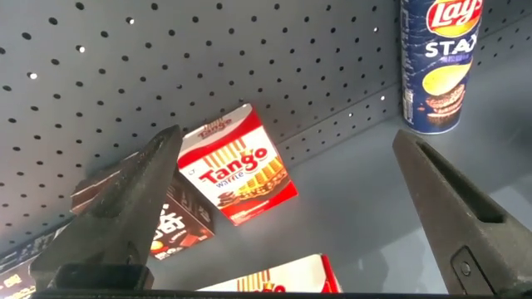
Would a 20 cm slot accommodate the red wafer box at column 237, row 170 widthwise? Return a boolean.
True
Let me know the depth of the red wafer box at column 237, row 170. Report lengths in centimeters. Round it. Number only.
31
